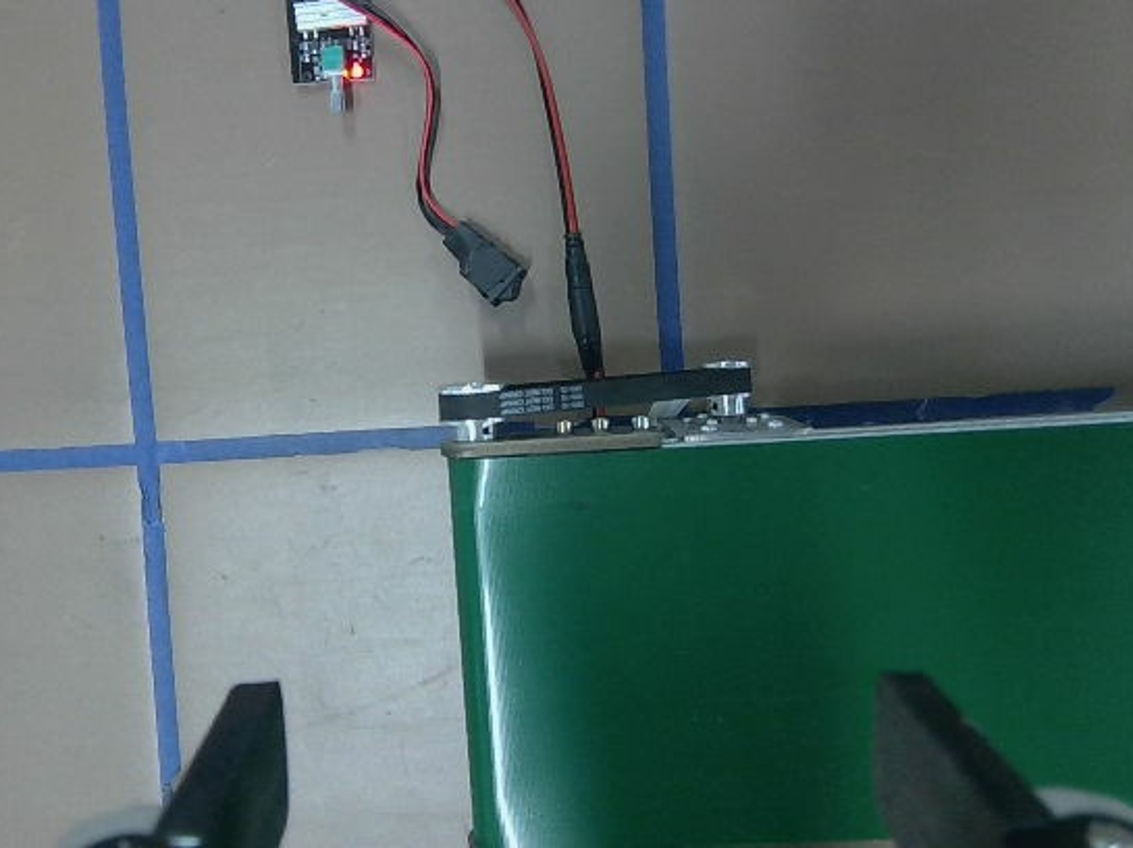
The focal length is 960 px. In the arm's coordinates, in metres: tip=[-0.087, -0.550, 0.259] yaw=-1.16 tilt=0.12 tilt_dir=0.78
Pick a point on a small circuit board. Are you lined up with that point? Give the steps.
Small circuit board: pixel (323, 21)
Where the gripper would land: (559, 510)
Gap right in the image ≈ -0.095 m
Gap up in the image ≈ 0.202 m
Image right, in the arm's axes = (cos(yaw), sin(yaw)) = (cos(-1.16), sin(-1.16)) = (0.399, -0.917)
Image up, in the arm's axes = (-sin(yaw), cos(yaw)) = (0.917, 0.399)
Move = gap right × image right + gap up × image up = -0.095 × (0.399, -0.917) + 0.202 × (0.917, 0.399) = (0.147, 0.168) m
Goal = tip + move = (-0.087, -0.550) + (0.147, 0.168) = (0.060, -0.382) m
Length of the move = √(0.147² + 0.168²) = 0.223 m
Lined up (within 0.02 m)? 0.223 ≥ 0.02, so no
